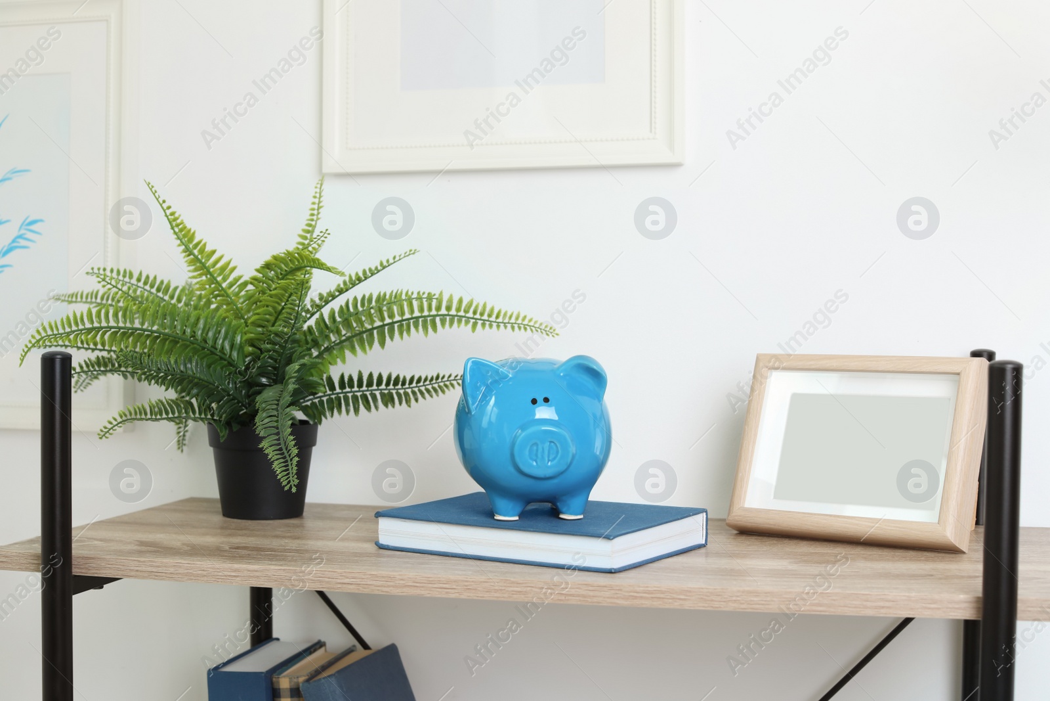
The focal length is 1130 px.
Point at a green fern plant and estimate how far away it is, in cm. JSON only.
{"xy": [255, 338], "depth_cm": 96.4}
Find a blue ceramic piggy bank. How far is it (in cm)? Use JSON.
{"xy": [533, 431], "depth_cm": 85.0}
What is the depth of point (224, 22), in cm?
113.9
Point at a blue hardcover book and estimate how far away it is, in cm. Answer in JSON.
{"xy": [546, 533], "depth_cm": 82.0}
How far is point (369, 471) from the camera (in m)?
1.103
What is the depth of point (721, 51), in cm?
104.4
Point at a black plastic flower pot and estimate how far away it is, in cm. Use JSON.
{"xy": [258, 474], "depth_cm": 97.4}
